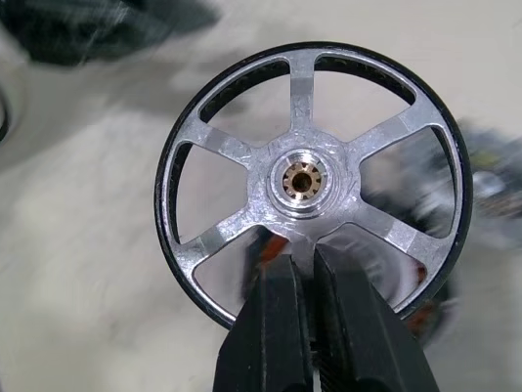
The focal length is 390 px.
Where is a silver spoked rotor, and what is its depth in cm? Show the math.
Pixel: (304, 180)
Opposite edges: (157, 190), (469, 174)
Size in the image = √((469 - 157)² + (190 - 174)²) = 312 px
Real size ≈ 8.0 cm
Depth = focal length · real size / size in the image = 390 · 8.0 / 312 = 10.0 cm
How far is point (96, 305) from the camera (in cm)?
21.7
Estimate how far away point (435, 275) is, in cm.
9.3
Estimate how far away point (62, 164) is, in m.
0.294
